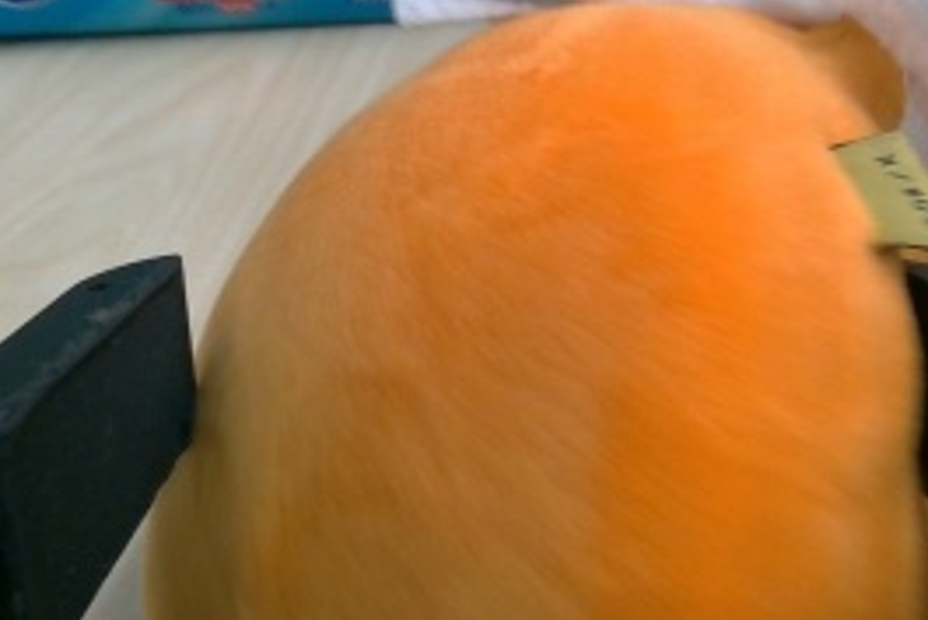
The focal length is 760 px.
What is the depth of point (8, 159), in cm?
23.1
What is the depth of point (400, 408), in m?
0.075
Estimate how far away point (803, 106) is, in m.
0.087
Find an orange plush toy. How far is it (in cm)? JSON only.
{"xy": [551, 450], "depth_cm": 6.9}
